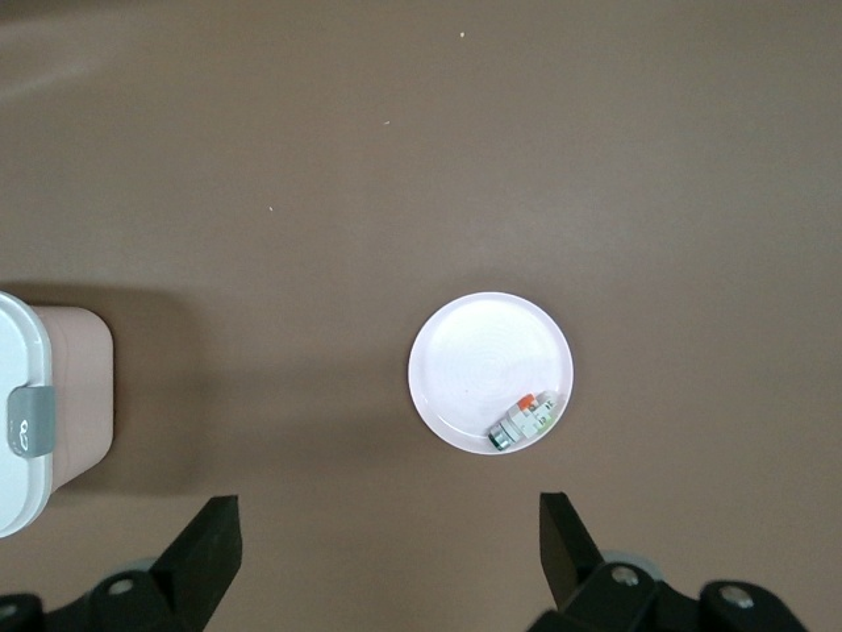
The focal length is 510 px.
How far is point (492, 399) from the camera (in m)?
0.587
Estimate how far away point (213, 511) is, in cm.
13.7
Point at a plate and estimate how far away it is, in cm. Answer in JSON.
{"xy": [490, 349], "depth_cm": 58.4}
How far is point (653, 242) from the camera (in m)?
0.567
